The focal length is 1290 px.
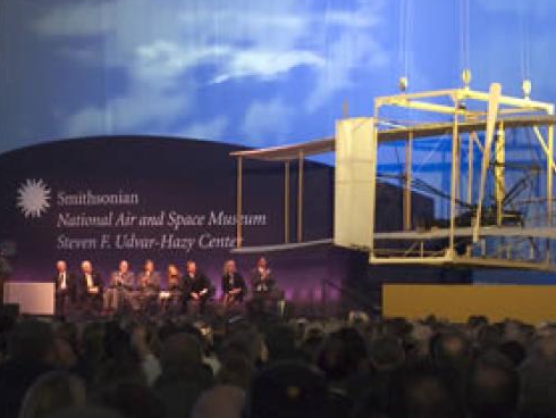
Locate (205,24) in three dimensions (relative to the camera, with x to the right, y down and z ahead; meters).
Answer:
(-1.26, -3.22, 22.38)

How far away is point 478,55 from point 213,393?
61.4 feet

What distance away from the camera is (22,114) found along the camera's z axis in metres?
23.1

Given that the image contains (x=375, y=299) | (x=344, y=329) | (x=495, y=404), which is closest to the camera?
(x=495, y=404)

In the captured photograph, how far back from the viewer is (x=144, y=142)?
73.8 ft

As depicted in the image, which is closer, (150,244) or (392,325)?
(392,325)

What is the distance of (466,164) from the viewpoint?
20392mm

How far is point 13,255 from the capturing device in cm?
2254

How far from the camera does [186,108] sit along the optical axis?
2234 cm

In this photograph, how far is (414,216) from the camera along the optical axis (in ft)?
69.2

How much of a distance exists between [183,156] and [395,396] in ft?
63.7

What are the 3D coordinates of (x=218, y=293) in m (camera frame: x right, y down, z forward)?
(-0.99, 1.40, 21.56)

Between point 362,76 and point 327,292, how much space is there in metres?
3.57

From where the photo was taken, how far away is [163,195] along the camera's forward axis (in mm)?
22340

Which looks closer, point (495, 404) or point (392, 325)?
point (495, 404)

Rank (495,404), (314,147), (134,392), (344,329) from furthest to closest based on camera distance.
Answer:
1. (314,147)
2. (344,329)
3. (495,404)
4. (134,392)

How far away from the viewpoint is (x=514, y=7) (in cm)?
2143

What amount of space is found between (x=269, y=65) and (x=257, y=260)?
3309 mm

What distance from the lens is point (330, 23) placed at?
21258 millimetres

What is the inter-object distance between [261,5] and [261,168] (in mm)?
2807

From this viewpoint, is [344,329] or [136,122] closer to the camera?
[344,329]

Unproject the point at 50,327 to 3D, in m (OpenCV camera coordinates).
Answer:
(-0.93, 0.48, 5.30)

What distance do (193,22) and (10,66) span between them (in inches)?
138
